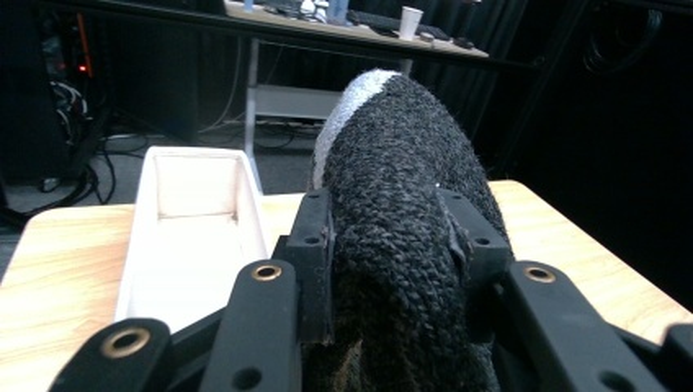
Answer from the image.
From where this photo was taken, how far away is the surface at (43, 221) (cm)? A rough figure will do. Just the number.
42
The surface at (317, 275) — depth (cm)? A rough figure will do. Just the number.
8
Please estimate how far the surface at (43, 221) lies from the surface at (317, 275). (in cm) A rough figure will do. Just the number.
49
